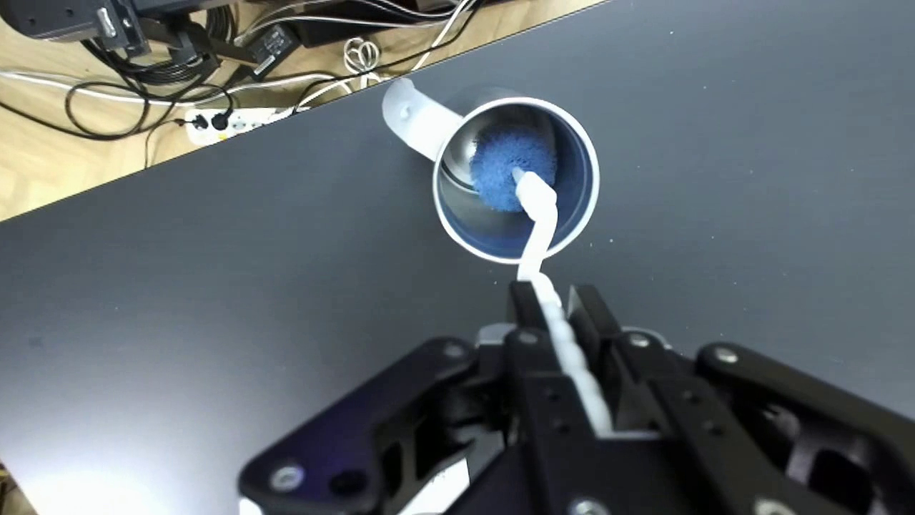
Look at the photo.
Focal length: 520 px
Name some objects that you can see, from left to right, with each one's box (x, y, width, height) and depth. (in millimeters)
- white cable: [0, 69, 352, 38], 1171 mm
- black cable: [82, 6, 155, 80], 1146 mm
- white power strip: [184, 107, 109, 40], 1173 mm
- black power adapter: [244, 24, 56, 58], 1131 mm
- white cable: [343, 37, 43, 52], 1159 mm

